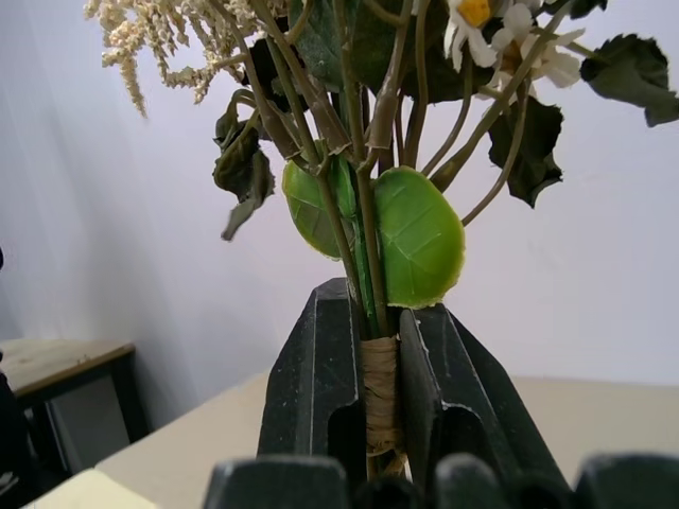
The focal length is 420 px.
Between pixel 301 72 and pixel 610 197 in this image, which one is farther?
pixel 610 197

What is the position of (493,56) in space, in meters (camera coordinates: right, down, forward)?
(0.033, -0.040, 0.085)

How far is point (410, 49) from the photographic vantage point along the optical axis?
0.274 feet

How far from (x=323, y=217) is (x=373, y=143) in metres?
0.019

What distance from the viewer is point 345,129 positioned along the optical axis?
3.56 inches

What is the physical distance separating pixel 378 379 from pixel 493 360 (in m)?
0.022

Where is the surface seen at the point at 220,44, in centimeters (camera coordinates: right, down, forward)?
(-2.6, -4.8, 9.5)

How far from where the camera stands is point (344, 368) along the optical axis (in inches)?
2.61

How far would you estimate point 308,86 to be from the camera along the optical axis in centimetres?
8.7

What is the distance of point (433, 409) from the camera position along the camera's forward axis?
0.204 ft

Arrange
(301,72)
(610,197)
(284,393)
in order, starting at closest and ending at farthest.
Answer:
(284,393), (301,72), (610,197)

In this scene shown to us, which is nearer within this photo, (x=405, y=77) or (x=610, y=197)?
(x=405, y=77)

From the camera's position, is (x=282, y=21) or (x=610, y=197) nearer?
(x=282, y=21)

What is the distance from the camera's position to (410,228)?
8.1 cm

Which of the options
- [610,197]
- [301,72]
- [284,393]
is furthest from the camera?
[610,197]

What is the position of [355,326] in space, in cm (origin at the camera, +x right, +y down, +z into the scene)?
(0.4, 1.3, 7.8)

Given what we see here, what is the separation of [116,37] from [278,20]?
1.68 inches

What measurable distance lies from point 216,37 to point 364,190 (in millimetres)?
50

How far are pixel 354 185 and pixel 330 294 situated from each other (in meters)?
0.023

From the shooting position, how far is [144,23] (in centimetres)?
9.5

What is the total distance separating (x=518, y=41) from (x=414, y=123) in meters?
0.027

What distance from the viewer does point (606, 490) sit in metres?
0.045

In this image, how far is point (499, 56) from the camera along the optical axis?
8.7cm
